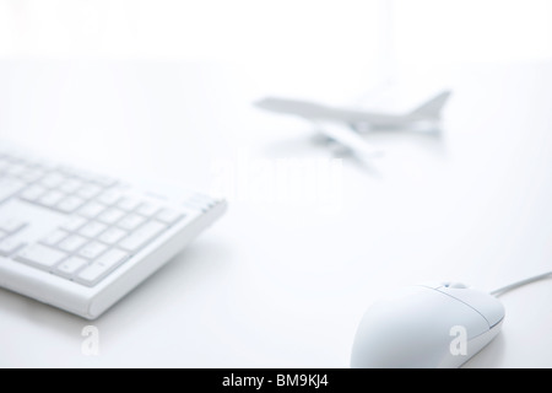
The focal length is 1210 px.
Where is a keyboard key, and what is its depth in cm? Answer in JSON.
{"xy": [102, 268], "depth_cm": 71.6}
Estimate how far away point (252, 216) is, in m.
0.823
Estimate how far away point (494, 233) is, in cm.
77.5
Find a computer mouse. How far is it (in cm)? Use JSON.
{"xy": [427, 328], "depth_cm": 64.8}
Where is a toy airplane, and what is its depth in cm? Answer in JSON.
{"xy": [356, 118], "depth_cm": 94.9}
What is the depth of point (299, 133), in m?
0.966
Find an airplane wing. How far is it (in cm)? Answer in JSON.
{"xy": [348, 139], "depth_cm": 91.9}
